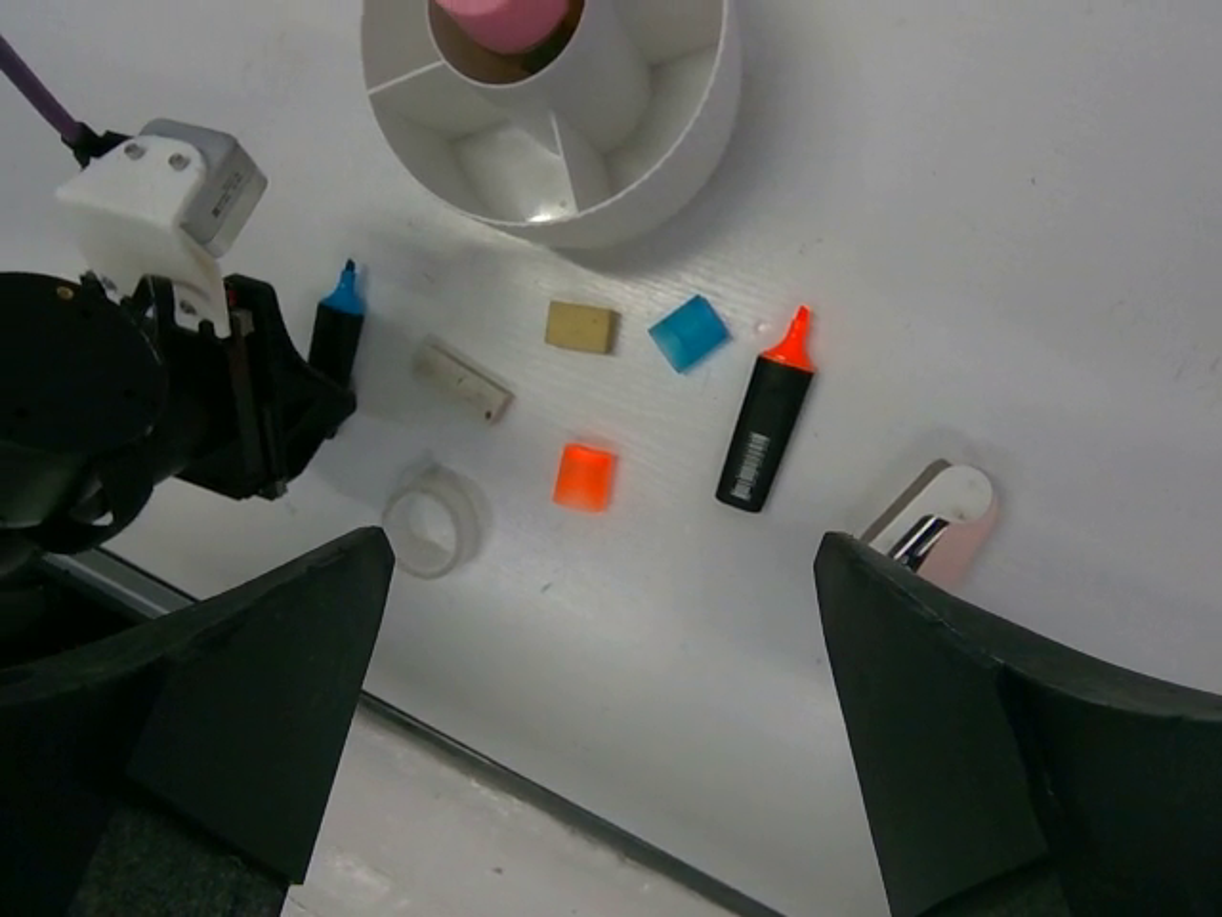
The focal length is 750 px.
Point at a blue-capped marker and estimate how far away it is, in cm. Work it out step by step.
Position in the image: (340, 314)
Opposite edges: (316, 317), (361, 326)
Span in pixels = √((361 − 316)² + (326 − 317)²) = 46 px
Physical span ≈ 2.3 cm
Depth = focal length × physical span ÷ span in pixels = 750 × 2.3 ÷ 46 = 37.5 cm
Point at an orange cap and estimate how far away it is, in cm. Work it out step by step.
Position in the image: (587, 469)
Opposite edges: (579, 508), (593, 447)
Span in pixels = √((593 − 579)² + (508 − 447)²) = 63 px
Physical span ≈ 3.3 cm
Depth = focal length × physical span ÷ span in pixels = 750 × 3.3 ÷ 63 = 39.3 cm
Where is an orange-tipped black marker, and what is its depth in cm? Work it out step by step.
Position in the image: (783, 377)
Opposite edges: (733, 505), (809, 309)
Span in pixels = √((809 − 733)² + (505 − 309)²) = 210 px
Physical span ≈ 9.9 cm
Depth = focal length × physical span ÷ span in pixels = 750 × 9.9 ÷ 210 = 35.4 cm
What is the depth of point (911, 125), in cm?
33.6
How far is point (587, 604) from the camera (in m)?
0.40
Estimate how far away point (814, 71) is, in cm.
34.4
